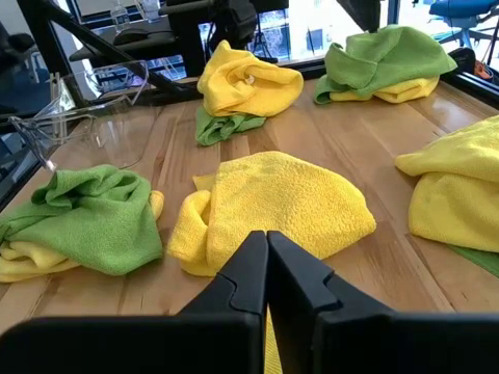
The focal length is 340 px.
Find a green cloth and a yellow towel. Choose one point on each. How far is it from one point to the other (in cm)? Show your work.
Green cloth: at (391, 56), depth ≈ 56.5 cm
Yellow towel: at (245, 86), depth ≈ 55.3 cm
Difference across the image ≈ 25.2 cm
Depth difference = 56.5 - 55.3 = 1.2 cm
Straight-line distance = √(difference across the image² + depth difference²) = √(25.2² + 1.2²) = 25.2 cm
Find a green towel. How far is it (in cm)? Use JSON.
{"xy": [86, 217], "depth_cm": 34.0}
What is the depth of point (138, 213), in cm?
35.6
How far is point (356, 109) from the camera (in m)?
0.564
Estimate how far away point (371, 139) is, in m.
0.474
